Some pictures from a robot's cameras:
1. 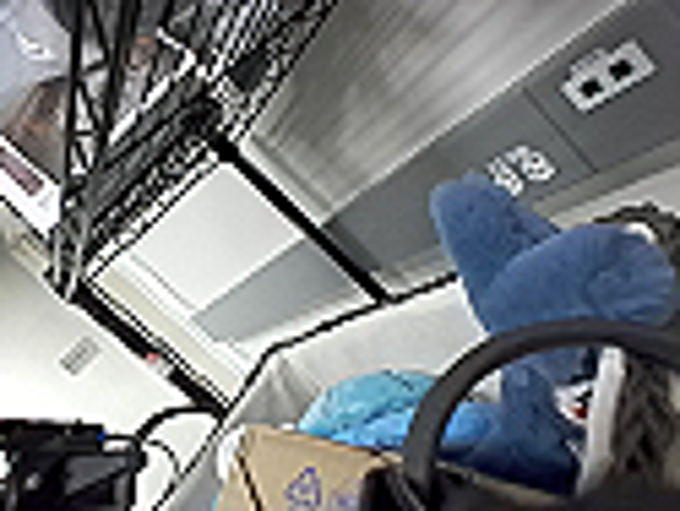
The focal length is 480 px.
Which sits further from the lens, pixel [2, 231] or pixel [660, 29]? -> pixel [2, 231]
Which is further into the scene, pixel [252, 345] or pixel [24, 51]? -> pixel [252, 345]
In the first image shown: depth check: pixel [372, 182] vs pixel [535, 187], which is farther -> pixel [372, 182]
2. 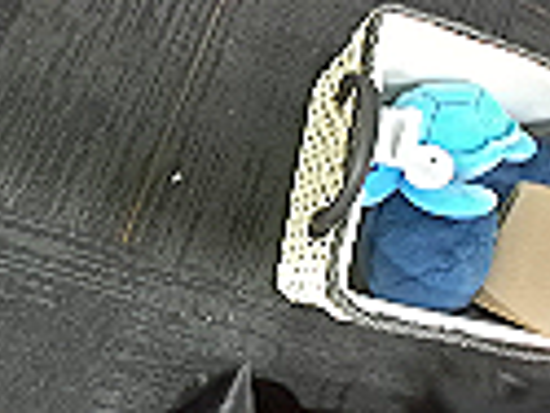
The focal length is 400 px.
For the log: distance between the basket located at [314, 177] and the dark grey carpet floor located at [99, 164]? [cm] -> 24.0 centimetres
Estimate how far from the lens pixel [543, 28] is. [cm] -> 63.9 centimetres
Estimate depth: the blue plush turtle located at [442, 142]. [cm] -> 39.2 centimetres
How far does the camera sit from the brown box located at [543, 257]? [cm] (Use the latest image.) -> 36.4 centimetres
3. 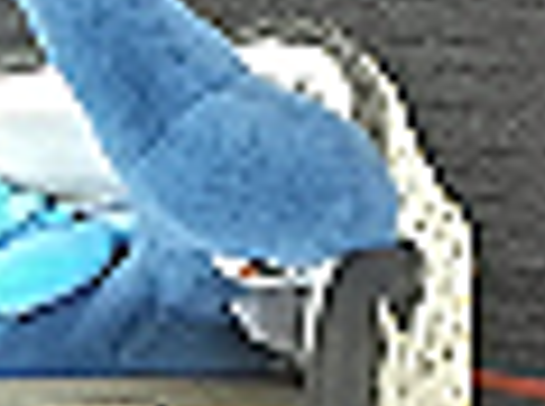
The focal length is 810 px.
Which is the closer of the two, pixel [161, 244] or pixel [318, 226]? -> pixel [318, 226]
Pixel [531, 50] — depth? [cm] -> 43.1 centimetres
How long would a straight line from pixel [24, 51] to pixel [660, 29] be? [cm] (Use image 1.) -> 52.7 centimetres
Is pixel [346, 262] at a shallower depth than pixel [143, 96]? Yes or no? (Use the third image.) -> yes
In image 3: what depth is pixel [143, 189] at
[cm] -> 25.9 centimetres
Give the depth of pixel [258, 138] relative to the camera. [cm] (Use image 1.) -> 81.3 centimetres
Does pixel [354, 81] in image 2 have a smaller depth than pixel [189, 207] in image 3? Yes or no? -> no
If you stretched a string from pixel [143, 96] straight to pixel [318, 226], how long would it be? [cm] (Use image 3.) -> 7.5 centimetres
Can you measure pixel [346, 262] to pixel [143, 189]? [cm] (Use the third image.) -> 7.9 centimetres
